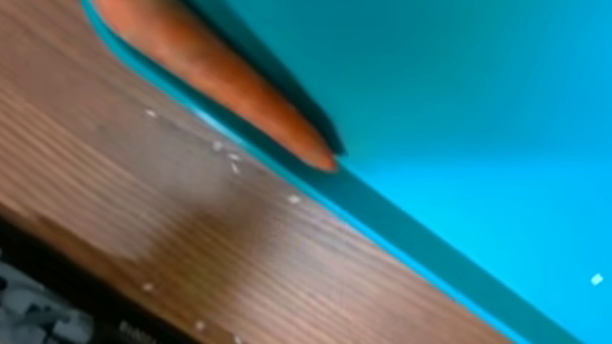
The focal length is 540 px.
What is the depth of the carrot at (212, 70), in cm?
22.8
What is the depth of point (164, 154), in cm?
27.8
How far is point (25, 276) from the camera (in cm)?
30.6
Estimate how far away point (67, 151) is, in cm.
28.8
